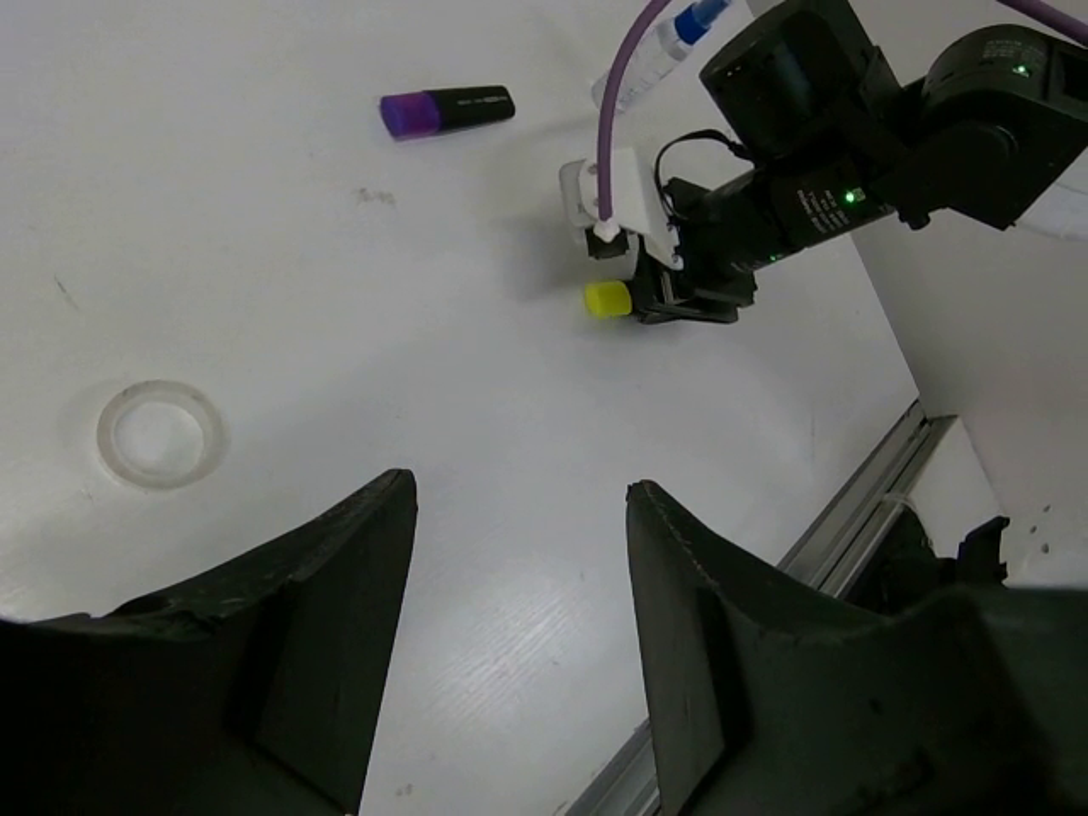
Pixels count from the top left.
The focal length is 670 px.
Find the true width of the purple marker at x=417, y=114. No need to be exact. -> Approximately 27mm.
